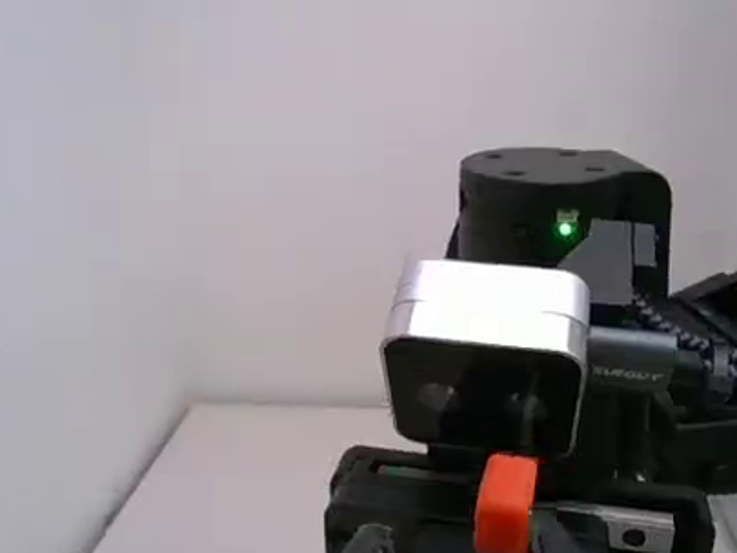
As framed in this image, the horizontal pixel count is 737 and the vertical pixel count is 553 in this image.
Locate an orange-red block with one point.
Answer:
(504, 517)

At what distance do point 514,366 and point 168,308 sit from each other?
0.91 m

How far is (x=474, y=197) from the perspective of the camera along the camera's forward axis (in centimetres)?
23.8

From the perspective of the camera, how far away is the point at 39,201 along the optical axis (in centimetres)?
71.8

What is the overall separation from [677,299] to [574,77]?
565mm

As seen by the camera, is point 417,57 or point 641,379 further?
point 417,57

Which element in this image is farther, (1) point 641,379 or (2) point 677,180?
(2) point 677,180

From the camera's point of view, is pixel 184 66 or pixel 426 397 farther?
pixel 184 66

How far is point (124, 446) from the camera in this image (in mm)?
869

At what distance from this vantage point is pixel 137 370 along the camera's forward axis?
904 millimetres

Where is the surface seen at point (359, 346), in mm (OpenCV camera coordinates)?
(-10, 96, 974)

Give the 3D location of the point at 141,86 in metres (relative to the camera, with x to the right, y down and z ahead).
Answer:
(-0.269, -0.227, 0.892)

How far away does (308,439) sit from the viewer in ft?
3.10

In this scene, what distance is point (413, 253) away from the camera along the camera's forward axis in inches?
35.87

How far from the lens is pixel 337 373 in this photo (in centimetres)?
99.6

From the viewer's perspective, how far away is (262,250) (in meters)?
0.94

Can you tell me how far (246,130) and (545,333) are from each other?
0.80 metres

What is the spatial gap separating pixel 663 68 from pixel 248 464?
0.69 meters
